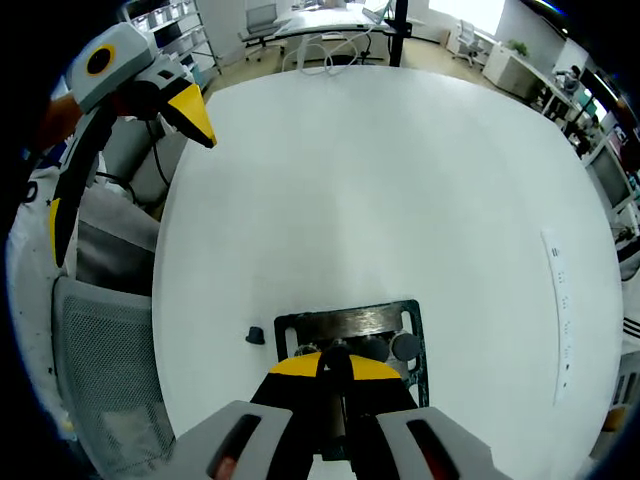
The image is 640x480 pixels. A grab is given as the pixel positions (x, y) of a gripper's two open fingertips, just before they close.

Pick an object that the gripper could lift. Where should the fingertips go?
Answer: [[253, 316], [263, 355]]

